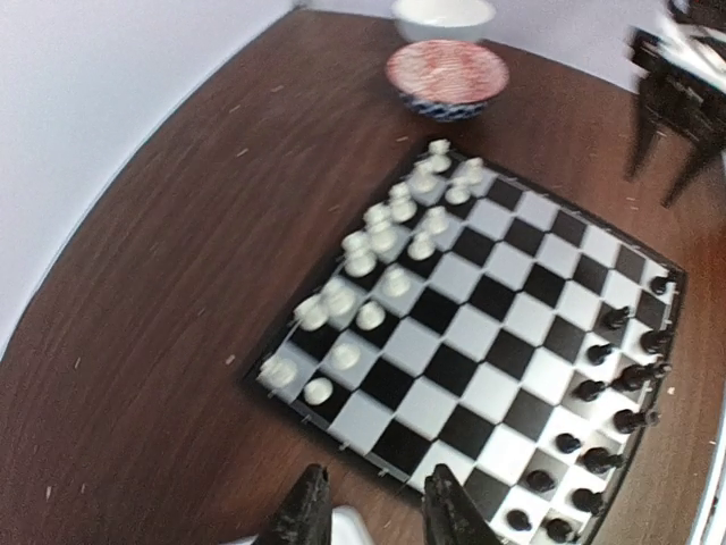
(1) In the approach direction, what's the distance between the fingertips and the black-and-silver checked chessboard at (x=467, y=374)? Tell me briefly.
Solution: Around 143 millimetres to go.
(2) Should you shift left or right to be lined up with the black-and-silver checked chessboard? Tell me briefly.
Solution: Should be right.
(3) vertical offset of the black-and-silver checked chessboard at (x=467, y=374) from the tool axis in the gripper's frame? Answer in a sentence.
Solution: Move the gripper 75 millimetres down.
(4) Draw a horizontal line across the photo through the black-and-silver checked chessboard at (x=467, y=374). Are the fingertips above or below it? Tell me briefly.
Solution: The fingertips appear below the black-and-silver checked chessboard at (x=467, y=374) in the photo.
